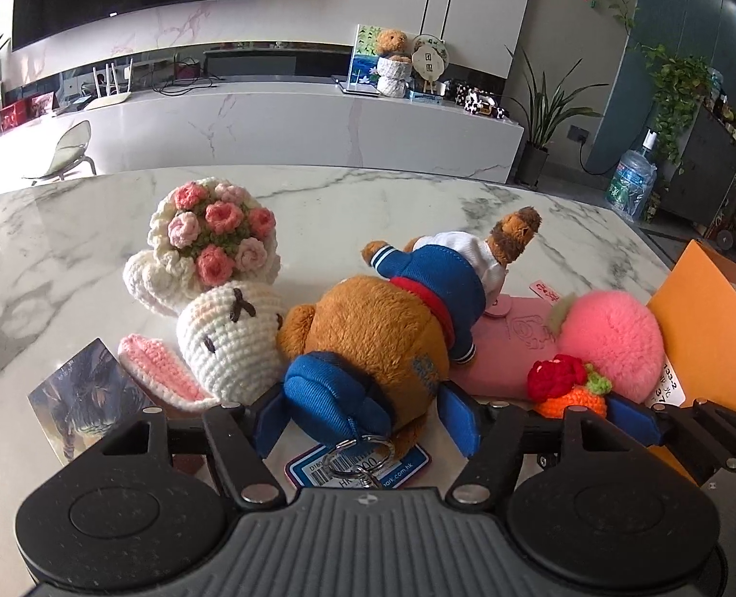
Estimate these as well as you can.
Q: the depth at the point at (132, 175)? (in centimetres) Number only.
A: 32.8
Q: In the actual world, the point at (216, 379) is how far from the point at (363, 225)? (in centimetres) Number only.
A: 19.9
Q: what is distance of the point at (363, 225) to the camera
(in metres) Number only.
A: 0.304
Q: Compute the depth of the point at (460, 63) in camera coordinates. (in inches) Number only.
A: 53.2
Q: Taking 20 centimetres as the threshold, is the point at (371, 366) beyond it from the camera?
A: No.
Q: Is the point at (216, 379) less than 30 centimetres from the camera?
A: Yes.
